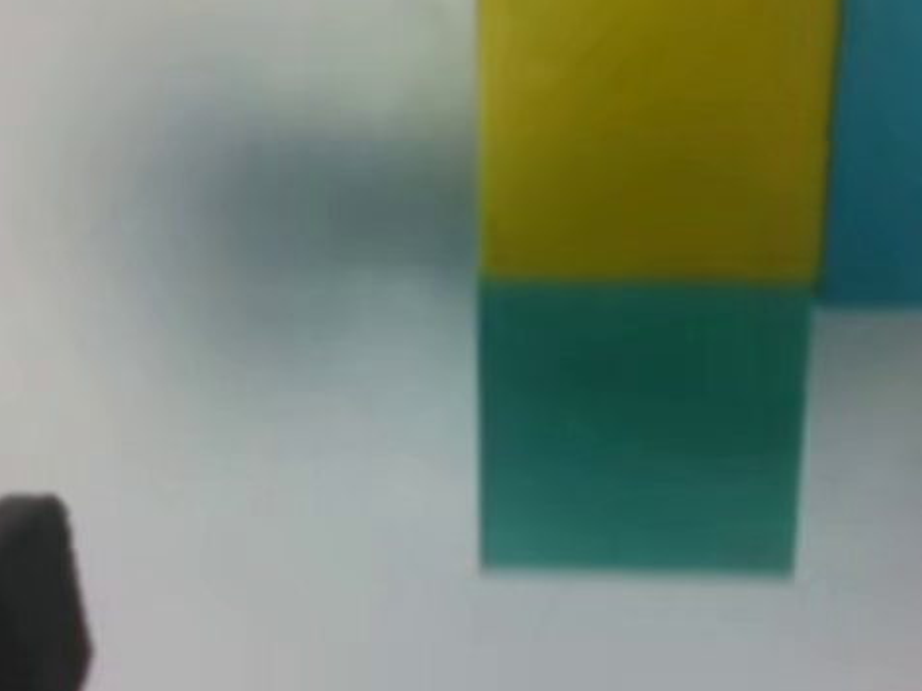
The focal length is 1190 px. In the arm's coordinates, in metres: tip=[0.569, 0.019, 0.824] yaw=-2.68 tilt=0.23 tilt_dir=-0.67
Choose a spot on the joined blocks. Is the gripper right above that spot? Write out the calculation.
Joined blocks: at (654, 257)
Going straight down, the gripper lands at: (534, 454)
Offset right in the picture ~ 0.013 m
Offset up in the picture ~ 0.025 m
Picture right, in the arm's axes = (cos(yaw), sin(yaw)) = (cos(-2.68), sin(-2.68)) = (-0.895, -0.445)
Picture up, in the arm's axes = (-sin(yaw), cos(yaw)) = (0.445, -0.895)
Move = offset right * picture right + offset up * picture up = 0.013 * (-0.895, -0.445) + 0.025 * (0.445, -0.895) = (-0.001, -0.028) m
New position = tip + move = (0.569, 0.019) + (-0.001, -0.028) = (0.568, -0.009) m
Length of the move = sqrt((-0.001)**2 + (-0.028)**2) = 0.028 m
Lined up (within 0.02 m)? 0.028 >= 0.02, so no
